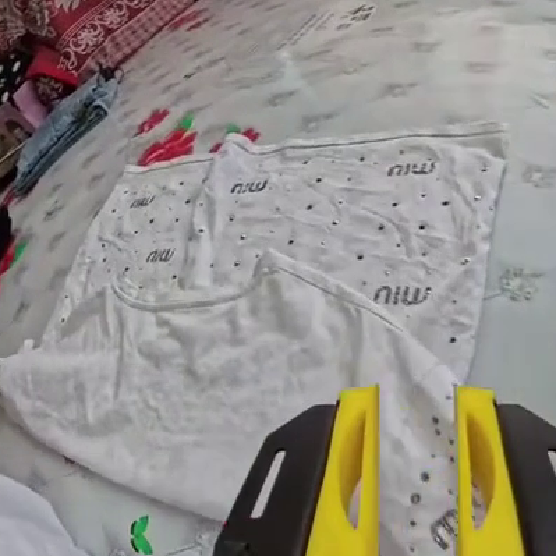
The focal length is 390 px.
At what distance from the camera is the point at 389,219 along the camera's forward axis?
1.501 feet

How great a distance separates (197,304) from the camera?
0.51 metres

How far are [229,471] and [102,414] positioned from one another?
0.24 meters

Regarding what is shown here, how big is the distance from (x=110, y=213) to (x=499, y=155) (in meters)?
0.70

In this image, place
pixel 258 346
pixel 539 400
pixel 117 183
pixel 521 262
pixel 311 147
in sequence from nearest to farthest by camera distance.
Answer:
pixel 539 400
pixel 521 262
pixel 258 346
pixel 311 147
pixel 117 183

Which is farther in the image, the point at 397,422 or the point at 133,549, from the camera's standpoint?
the point at 133,549

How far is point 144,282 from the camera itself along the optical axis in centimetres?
60.8

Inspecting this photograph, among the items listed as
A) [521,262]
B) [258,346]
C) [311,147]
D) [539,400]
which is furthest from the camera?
[311,147]

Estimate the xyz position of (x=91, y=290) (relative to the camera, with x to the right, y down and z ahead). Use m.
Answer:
(-0.332, 0.005, 0.686)

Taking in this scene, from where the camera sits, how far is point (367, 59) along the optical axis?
72.0 centimetres

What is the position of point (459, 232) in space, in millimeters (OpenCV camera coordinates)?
(193, -59, 405)

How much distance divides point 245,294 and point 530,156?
394 millimetres

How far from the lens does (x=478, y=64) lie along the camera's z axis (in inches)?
23.08

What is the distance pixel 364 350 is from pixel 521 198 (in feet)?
0.85

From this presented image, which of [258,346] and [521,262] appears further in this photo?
[258,346]

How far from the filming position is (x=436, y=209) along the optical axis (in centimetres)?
43.8

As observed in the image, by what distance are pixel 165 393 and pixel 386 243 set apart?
314mm

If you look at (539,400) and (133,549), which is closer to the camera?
(539,400)

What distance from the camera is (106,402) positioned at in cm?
51.2

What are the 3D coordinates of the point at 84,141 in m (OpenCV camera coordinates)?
(-0.615, -0.450, 1.193)

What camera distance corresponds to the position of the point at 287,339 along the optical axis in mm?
420

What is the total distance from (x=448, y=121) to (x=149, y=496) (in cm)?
62.1

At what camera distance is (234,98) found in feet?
2.75
